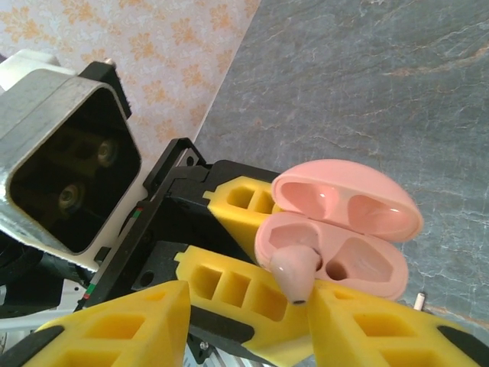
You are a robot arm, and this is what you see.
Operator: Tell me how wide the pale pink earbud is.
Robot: I'd put it at 1.4 centimetres.
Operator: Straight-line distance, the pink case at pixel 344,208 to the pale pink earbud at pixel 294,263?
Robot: Best guess: 2.6 centimetres.
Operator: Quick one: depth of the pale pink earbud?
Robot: 8.5 centimetres, roughly.
